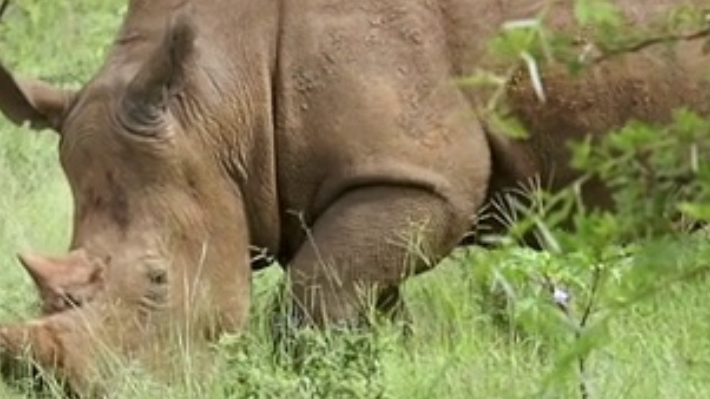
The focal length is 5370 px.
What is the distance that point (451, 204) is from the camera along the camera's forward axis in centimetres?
1474

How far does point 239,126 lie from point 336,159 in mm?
340

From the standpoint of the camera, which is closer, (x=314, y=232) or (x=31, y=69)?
(x=314, y=232)

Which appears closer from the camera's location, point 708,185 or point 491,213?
point 708,185

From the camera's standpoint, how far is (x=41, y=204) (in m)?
20.0

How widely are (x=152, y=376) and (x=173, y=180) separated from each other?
648 mm

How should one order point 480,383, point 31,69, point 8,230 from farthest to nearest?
point 31,69
point 8,230
point 480,383

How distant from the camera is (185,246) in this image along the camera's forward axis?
15.0 m

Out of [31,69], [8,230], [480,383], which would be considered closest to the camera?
[480,383]

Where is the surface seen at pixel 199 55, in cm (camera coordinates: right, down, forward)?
(-43, -40, 1494)

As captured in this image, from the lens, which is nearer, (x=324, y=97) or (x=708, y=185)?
(x=708, y=185)

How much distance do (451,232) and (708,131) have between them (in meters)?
7.03

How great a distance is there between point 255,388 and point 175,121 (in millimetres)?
1388

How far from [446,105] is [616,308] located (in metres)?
6.91

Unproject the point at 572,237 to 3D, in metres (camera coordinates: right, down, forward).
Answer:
(0.32, 0.06, 7.83)

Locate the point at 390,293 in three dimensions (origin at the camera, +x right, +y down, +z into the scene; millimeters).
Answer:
(102, 272, 15471)

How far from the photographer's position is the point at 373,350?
45.4 ft

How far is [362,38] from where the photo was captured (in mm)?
14725

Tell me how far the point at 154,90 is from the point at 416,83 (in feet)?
2.48

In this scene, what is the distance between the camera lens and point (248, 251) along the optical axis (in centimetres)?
1526

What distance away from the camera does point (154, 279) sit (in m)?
14.8

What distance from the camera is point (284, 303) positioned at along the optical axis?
15.1 metres

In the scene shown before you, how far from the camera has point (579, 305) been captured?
14763 mm
